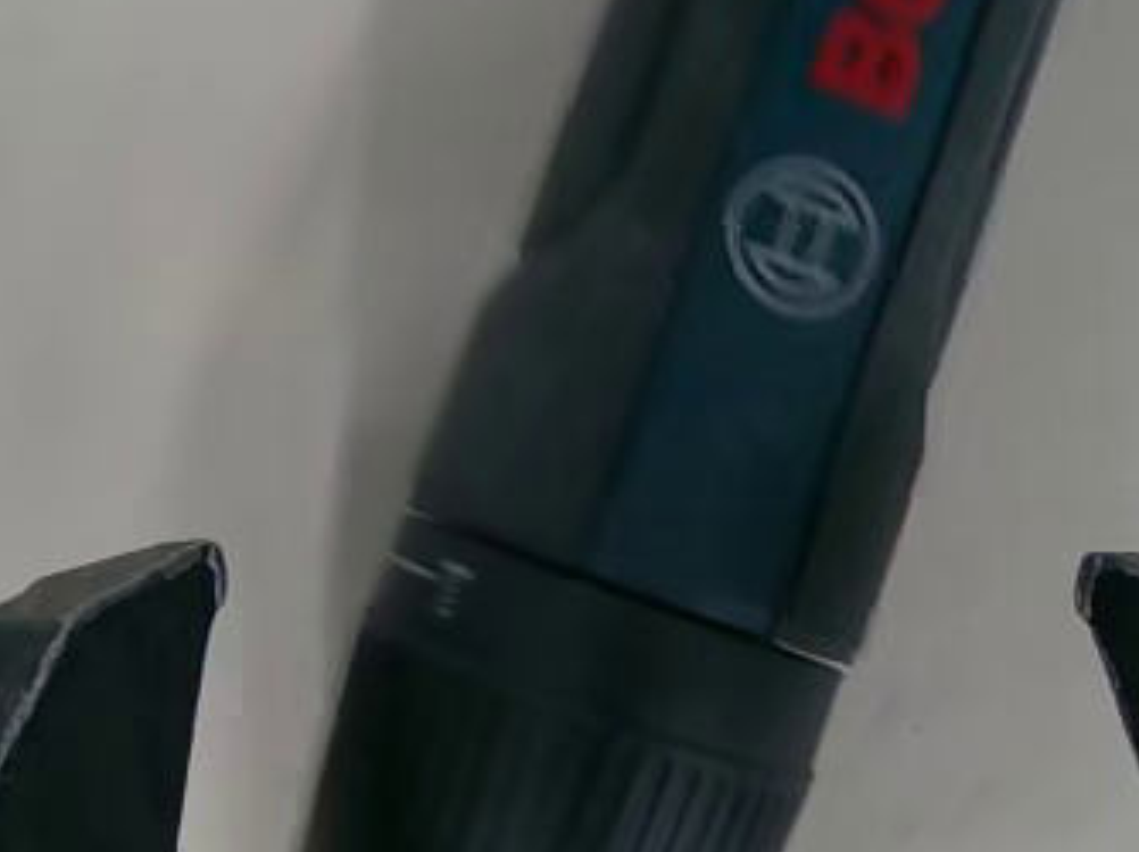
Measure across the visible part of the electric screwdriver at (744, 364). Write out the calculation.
Physical size ≈ 3.3 cm
Opposite edges: (508, 279), (922, 428)
Apparent size = sqrt((922 - 508)^2 + (428 - 279)^2) = 440 px
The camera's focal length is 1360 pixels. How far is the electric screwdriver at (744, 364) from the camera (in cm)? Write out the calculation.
Distance from the camera = focal length * physical size / apparent size = 1360 * 3.3 / 440 = 10.2 cm
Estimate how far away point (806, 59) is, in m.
0.10
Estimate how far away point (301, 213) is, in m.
0.12
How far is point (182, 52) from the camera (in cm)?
12.4
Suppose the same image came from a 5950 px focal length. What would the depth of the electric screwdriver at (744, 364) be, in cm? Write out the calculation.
Distance from the camera = focal length * physical size / apparent size = 5950 * 3.3 / 440 = 44.6 cm
